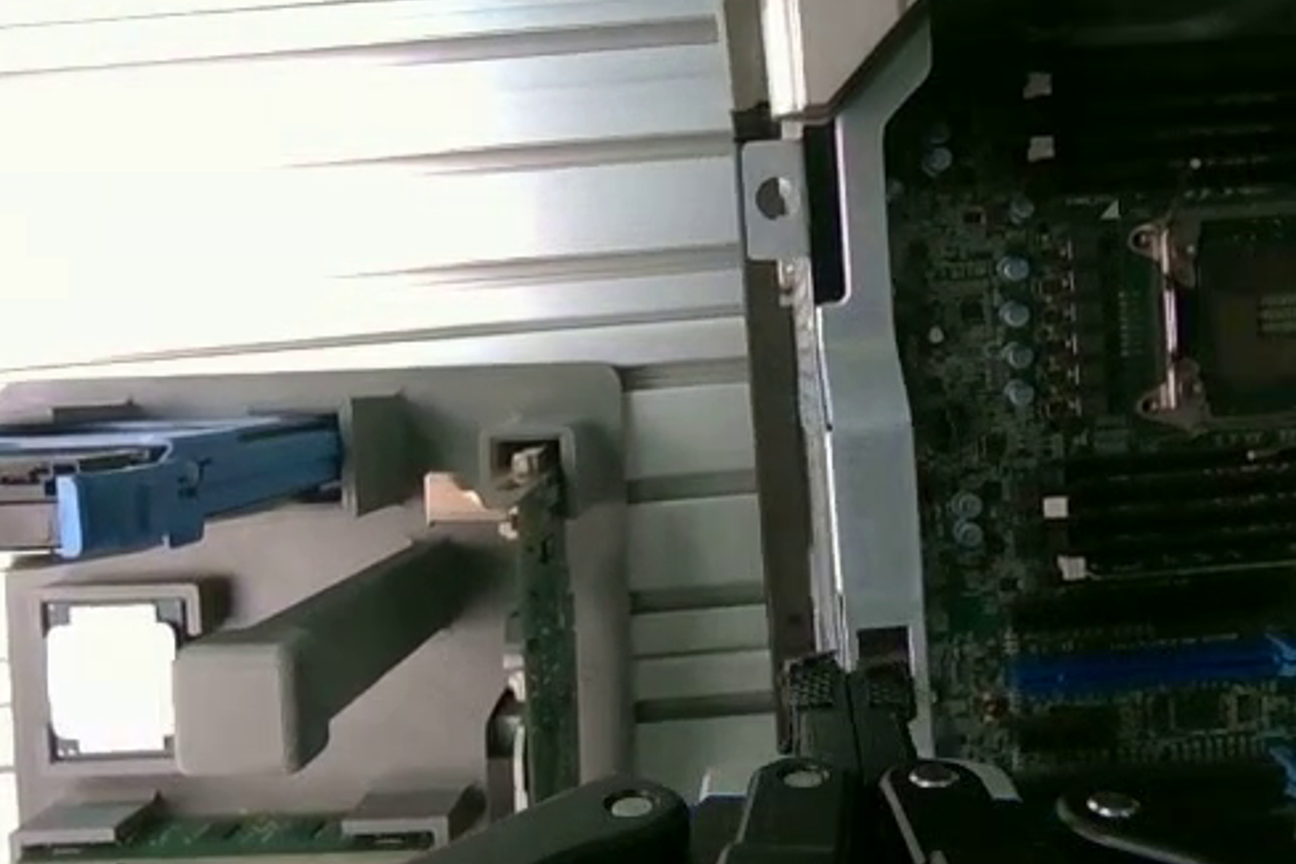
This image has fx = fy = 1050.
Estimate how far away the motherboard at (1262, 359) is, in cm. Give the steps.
Real size ≈ 26.0 cm
Edges: (1262, 43), (1262, 812)
Size in the image = 812 - 43 = 769 px
Depth = focal length * real size / size in the image = 1050 * 26.0 / 769 = 35.5 cm
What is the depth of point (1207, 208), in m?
0.347
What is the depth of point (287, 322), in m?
0.367
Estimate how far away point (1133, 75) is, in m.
0.342
